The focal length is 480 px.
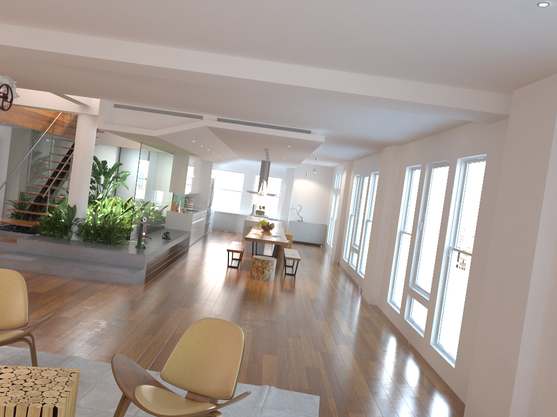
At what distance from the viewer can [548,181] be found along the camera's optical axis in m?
3.36

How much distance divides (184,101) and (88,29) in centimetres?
248

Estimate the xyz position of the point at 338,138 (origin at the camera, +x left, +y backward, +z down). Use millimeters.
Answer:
(-1014, -8142, -1180)

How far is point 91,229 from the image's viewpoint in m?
8.44

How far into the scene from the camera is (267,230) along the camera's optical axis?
1134 cm

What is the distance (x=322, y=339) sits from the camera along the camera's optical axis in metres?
5.82

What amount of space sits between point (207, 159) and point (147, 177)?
11.5ft

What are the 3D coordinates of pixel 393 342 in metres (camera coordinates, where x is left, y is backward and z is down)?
(-1.45, -6.07, 1.69)

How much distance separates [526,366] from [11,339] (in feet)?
12.1

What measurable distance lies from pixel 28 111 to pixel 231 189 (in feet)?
28.5

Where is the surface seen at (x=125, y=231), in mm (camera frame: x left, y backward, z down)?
(2807, -8844, 424)

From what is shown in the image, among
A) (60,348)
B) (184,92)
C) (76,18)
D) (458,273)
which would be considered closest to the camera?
(76,18)

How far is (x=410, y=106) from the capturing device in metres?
4.35

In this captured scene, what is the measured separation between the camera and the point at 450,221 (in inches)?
214

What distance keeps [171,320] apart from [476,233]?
140 inches

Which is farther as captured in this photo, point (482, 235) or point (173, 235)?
point (173, 235)

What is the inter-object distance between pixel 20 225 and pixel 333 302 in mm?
5530

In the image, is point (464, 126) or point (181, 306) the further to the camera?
point (181, 306)

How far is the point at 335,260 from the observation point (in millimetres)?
12884

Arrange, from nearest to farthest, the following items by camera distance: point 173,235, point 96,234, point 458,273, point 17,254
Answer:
point 458,273 → point 17,254 → point 96,234 → point 173,235

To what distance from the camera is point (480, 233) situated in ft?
15.0

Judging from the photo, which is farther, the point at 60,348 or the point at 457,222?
the point at 457,222

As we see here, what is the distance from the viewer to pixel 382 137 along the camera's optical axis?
7.21 metres
